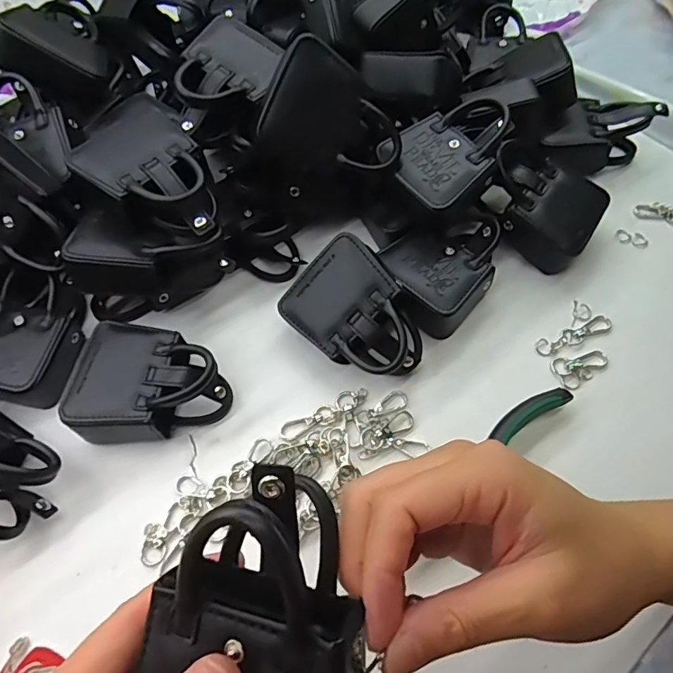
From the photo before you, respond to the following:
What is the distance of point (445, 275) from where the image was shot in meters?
0.357

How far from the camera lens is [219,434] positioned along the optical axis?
33.9 cm

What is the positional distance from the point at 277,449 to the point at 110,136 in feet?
0.789

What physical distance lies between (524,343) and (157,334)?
0.865ft

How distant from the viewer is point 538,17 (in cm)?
57.3

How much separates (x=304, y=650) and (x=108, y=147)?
322mm

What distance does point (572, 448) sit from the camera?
0.342 m

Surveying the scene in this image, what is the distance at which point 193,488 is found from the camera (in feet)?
1.049

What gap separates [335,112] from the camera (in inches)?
13.46

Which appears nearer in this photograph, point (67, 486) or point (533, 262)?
point (67, 486)

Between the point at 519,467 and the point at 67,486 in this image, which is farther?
the point at 67,486

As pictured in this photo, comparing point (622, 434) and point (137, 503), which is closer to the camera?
point (137, 503)

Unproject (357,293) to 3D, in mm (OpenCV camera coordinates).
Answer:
(14, -29, 333)

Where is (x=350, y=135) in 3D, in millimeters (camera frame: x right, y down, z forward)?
(10, -142, 352)

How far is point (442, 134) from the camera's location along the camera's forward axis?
0.371 meters

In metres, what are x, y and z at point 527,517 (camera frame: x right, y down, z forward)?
(0.065, 0.062, 0.170)

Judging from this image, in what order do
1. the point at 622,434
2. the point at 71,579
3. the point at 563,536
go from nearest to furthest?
the point at 563,536 → the point at 71,579 → the point at 622,434

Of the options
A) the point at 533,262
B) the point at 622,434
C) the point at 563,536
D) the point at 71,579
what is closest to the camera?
the point at 563,536

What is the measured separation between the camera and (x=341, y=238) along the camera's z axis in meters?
0.344

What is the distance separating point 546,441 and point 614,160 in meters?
0.292

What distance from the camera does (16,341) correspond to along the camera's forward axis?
0.345 meters

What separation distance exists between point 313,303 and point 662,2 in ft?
1.887

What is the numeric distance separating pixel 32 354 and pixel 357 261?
0.747 feet
